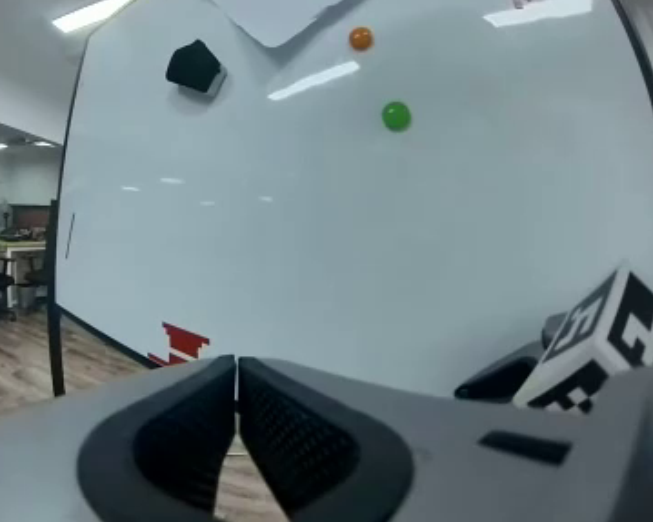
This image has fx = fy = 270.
Where along the depth axis is the surface at (30, 322), counting from the camera? Give it in centimetres. Just the number. 178.6
Okay, the surface at (88, 222) versus the surface at (24, 77): which one's closer to the camera? surface at (88, 222)
i need the depth for the surface at (155, 404)
Give it in centimetres. Just the number. 6.5
Does the camera see the surface at (235, 224) from a shorter distance than the surface at (37, 4)? Yes or no? yes
Estimate the distance from the camera to the surface at (122, 30). Give it in centimetres. Just the number. 42.9
